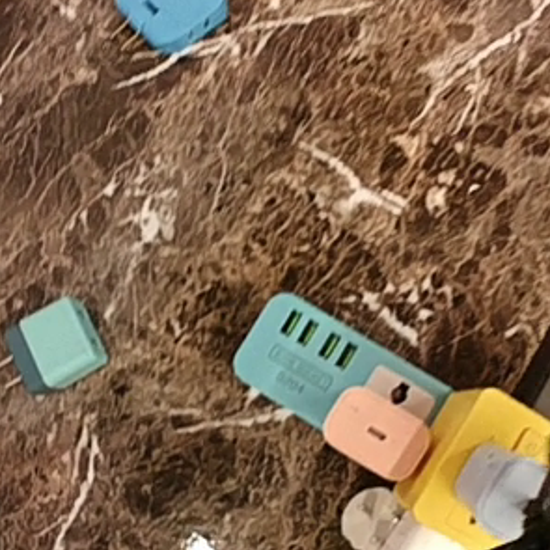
left or right: which way should the pink charger move to be centred horizontally in the shot?
Answer:
left
Is the pink charger under 52 mm wide?
Answer:
yep
Where the pink charger located at (370,429) currently is, that's where the teal power strip located at (299,355) should go; what's the move in the camera's left/right, up/down and forward/back directions? I need it in mm.
Answer:
right 24 mm, down 24 mm, back 54 mm
